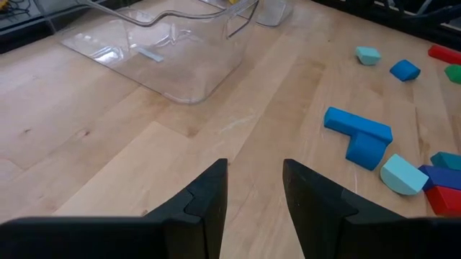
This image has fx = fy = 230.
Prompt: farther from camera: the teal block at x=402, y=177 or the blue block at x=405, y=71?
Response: My answer is the blue block.

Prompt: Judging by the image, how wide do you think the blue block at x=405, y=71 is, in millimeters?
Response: It measures about 39 millimeters.

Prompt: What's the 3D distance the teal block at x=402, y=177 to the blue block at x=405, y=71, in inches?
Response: That's roughly 9.5 inches.

